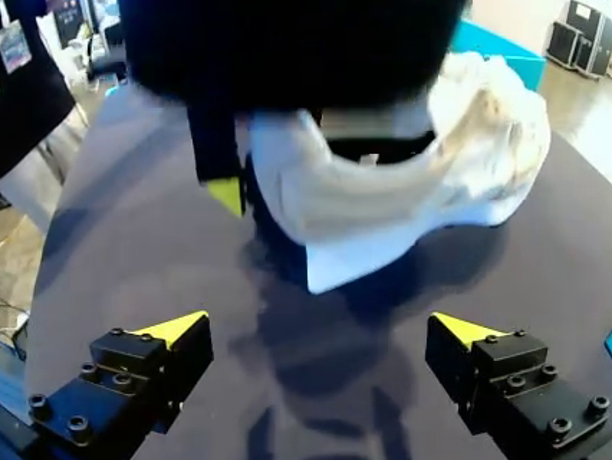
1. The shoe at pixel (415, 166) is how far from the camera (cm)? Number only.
13.5
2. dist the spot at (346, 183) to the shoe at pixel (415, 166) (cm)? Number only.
3.5
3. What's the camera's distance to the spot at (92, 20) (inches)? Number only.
90.4
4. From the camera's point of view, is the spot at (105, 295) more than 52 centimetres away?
No.
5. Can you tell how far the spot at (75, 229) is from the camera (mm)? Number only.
353
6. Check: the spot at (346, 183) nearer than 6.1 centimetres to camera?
No.
